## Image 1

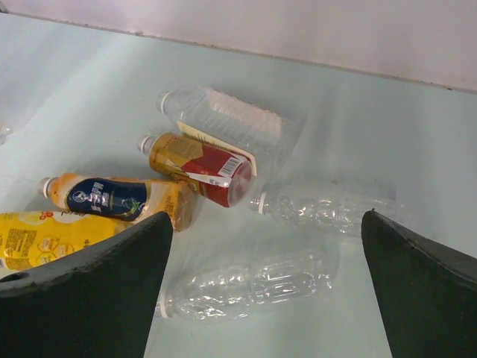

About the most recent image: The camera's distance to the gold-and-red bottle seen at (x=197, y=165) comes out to 44.1 cm.
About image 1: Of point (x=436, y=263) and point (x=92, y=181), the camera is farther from point (x=92, y=181).
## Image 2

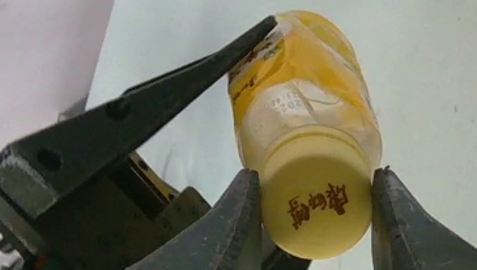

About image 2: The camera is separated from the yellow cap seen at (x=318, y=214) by 13.4 cm.
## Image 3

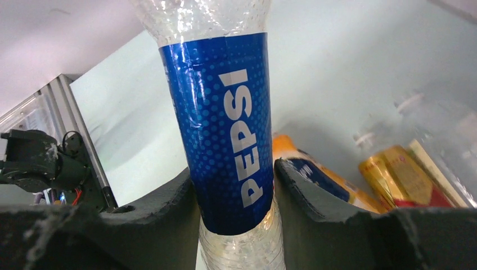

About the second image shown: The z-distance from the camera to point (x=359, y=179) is 13.4 cm.
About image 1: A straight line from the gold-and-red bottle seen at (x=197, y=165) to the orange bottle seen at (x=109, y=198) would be 12.1 cm long.
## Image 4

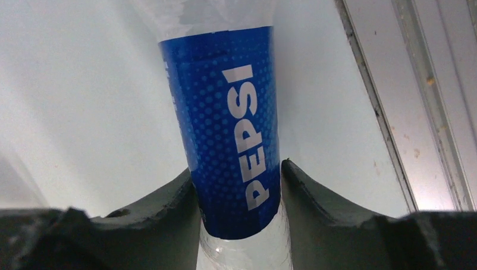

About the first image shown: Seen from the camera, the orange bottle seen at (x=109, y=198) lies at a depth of 43.5 cm.
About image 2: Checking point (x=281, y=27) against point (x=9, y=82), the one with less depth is point (x=281, y=27).
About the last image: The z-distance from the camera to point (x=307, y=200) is 8.5 cm.
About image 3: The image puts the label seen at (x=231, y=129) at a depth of 8.6 cm.
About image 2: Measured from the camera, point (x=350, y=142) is 13.9 cm away.
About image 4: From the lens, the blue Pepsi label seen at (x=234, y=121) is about 9.1 cm away.
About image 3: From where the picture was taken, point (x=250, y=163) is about 9.4 cm away.
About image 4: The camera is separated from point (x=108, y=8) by 17.3 cm.
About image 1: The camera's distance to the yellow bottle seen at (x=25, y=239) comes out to 41.5 cm.
